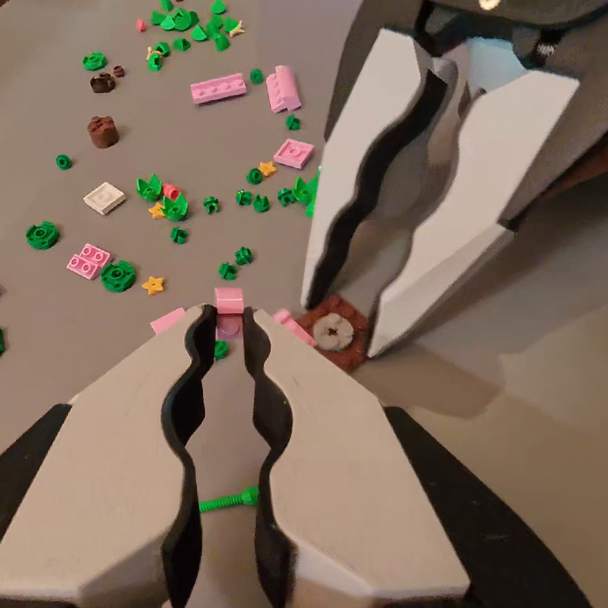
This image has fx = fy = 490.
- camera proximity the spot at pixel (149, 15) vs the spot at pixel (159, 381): The spot at pixel (159, 381)
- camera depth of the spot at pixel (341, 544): 6.8 centimeters
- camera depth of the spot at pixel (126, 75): 33.6 centimeters
